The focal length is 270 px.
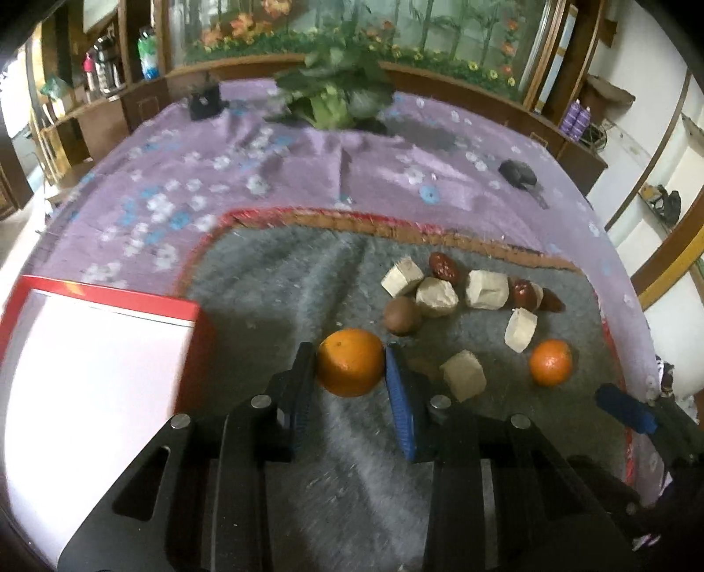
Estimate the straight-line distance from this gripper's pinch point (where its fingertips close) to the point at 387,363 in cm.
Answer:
2.8

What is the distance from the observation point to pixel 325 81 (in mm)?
261

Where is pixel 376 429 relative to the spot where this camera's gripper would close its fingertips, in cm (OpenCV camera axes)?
(1.5, 4.2, 0.1)

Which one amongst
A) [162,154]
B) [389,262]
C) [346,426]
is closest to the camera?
[346,426]

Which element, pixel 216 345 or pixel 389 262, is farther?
pixel 389 262

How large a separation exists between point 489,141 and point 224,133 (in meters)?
0.456

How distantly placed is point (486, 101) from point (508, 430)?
1415 millimetres

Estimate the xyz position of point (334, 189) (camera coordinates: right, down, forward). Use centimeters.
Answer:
(-1.3, -9.2, 24.4)

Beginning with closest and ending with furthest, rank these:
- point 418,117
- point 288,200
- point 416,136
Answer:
point 288,200, point 416,136, point 418,117

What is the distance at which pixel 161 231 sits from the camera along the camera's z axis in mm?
197

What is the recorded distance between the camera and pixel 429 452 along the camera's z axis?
0.063 metres

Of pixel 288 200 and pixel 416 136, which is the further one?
pixel 416 136

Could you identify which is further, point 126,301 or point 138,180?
point 138,180

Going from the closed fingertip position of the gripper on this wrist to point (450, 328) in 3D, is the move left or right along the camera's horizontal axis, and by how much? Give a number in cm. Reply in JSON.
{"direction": "right", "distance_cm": 6.9}

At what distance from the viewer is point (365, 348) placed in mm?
114

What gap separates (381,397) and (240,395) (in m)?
0.079

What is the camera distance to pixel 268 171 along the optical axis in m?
0.252

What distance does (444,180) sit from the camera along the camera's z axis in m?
0.256

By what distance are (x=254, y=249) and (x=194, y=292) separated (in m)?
0.052

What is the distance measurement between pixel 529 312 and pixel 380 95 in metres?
0.284

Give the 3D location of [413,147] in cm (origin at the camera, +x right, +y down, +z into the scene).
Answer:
(8.3, -17.9, 30.7)

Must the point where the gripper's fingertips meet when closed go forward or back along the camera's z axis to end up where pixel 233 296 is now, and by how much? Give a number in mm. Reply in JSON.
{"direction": "forward", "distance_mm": 35}

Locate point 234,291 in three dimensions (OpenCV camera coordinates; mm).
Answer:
(-75, 2, 167)

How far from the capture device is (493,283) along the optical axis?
0.168m

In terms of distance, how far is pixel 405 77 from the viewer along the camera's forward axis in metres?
0.900

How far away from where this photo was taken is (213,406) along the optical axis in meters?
0.124

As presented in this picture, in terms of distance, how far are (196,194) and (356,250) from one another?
172 mm
